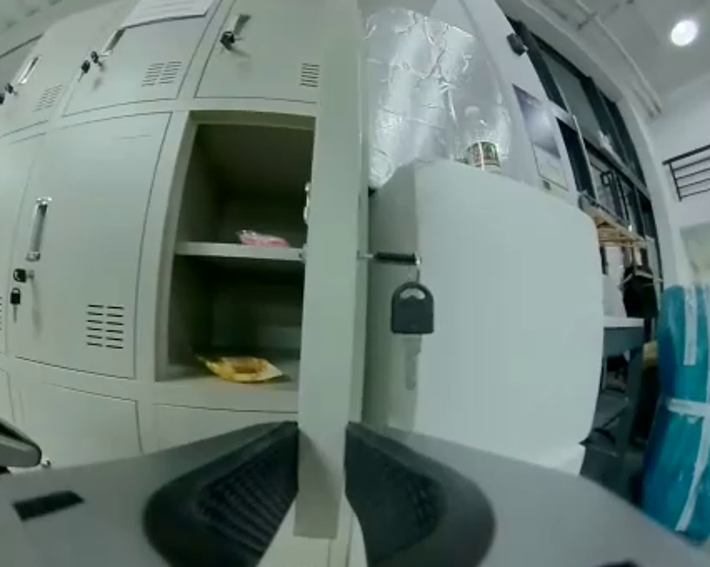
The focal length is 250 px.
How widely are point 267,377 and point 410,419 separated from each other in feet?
0.689

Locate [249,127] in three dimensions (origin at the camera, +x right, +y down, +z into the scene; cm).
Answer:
(-17.2, -26.9, 36.8)

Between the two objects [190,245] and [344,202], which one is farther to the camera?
[190,245]

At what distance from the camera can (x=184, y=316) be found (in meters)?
0.377

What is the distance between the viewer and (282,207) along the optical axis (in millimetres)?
695

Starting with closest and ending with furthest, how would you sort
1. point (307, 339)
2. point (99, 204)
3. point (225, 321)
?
point (307, 339) → point (99, 204) → point (225, 321)

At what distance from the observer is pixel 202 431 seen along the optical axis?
27.2 cm

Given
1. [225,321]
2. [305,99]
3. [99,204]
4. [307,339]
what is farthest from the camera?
[225,321]

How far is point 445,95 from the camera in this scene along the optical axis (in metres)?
0.513

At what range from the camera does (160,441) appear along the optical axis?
25.1cm

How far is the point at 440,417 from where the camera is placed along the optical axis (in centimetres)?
30.3

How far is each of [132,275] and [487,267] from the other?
0.498 m

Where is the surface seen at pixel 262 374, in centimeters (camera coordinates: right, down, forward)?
(-13.6, 13.6, 34.2)

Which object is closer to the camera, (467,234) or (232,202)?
(467,234)

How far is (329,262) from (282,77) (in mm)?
449

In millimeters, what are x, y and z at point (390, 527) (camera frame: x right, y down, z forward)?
(15, 82, 64)

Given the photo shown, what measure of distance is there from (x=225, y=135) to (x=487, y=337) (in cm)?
53.7

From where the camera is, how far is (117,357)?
0.247 metres

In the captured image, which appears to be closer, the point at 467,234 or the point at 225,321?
the point at 467,234

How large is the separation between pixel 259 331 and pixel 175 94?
1.934 feet

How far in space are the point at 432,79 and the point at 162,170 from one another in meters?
0.609

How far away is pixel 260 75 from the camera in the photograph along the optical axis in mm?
351

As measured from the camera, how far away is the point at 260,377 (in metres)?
0.336
